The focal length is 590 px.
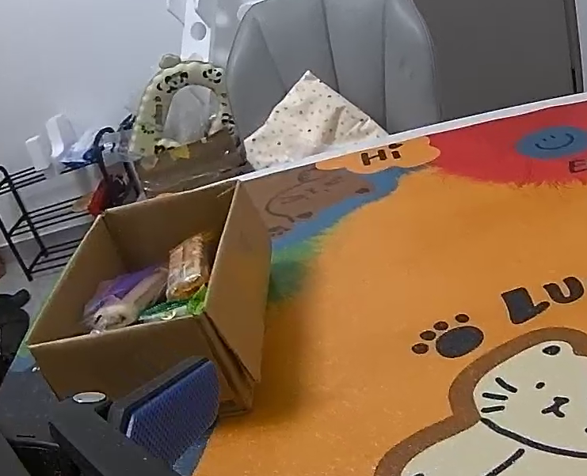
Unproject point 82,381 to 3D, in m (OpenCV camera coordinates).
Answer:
(-0.161, 0.106, 0.418)

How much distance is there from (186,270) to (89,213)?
1.928m

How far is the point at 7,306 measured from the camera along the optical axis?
220.1 centimetres

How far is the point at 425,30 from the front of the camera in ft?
3.752

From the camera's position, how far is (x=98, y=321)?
470 mm

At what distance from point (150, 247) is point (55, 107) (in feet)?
6.498

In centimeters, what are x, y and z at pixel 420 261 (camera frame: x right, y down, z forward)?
(11.4, 2.1, 53.0)

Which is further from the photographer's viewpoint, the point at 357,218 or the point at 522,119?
the point at 522,119

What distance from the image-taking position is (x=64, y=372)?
1.360 feet

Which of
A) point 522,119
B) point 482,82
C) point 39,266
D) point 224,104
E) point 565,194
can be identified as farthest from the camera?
point 39,266

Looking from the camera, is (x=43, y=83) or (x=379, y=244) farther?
(x=43, y=83)

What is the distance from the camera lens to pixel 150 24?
210.4 centimetres

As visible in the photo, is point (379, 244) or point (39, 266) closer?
point (379, 244)

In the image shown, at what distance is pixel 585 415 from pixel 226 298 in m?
0.257

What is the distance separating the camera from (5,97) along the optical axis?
7.479ft

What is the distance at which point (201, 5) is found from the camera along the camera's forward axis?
6.251 ft

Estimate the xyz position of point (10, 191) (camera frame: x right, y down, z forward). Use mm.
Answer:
(-1307, -199, 2497)

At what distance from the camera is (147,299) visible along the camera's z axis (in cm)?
50.8

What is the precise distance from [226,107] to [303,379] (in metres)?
1.609

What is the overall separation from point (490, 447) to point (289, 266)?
30.0 cm

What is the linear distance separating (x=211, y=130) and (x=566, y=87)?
1372 millimetres

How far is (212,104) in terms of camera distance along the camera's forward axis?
1931 mm

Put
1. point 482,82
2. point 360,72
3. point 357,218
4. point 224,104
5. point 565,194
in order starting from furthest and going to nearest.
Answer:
1. point 482,82
2. point 224,104
3. point 360,72
4. point 357,218
5. point 565,194
